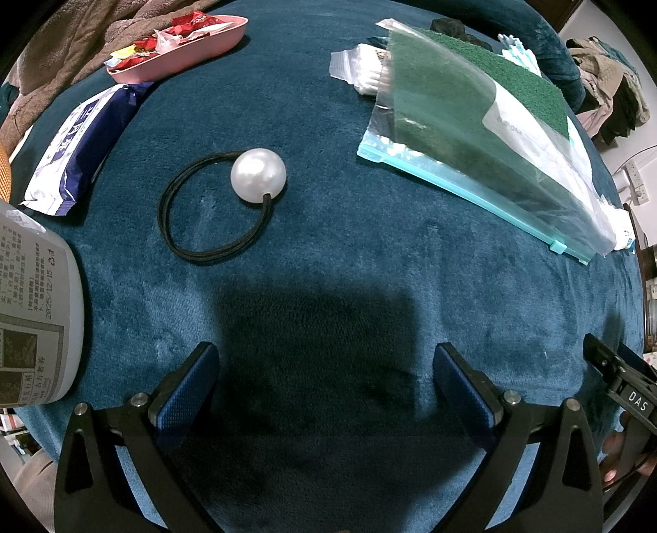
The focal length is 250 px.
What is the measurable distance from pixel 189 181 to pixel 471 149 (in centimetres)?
14.1

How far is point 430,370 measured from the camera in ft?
0.31

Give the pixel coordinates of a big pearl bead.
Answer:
(258, 174)

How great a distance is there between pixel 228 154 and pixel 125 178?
5.5 cm

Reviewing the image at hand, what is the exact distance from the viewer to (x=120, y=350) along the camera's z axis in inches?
2.83

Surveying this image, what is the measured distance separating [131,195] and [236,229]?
58 mm

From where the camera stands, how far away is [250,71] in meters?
0.11

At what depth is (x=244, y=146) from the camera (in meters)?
0.10

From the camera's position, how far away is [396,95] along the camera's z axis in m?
0.11

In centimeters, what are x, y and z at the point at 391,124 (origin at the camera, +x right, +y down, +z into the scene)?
(3.1, -7.4, 10.7)

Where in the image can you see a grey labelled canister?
(37, 320)

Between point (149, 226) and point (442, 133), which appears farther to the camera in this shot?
point (442, 133)

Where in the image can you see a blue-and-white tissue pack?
[82,151]

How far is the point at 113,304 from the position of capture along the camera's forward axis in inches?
2.96

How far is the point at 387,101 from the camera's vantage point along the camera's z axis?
111 mm

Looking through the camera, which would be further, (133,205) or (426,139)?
(426,139)

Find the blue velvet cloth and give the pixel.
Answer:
(328, 254)

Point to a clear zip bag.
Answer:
[472, 156]

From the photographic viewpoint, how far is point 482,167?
4.28 inches

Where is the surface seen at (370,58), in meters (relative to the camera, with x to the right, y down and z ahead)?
(0.029, -0.147, 0.124)
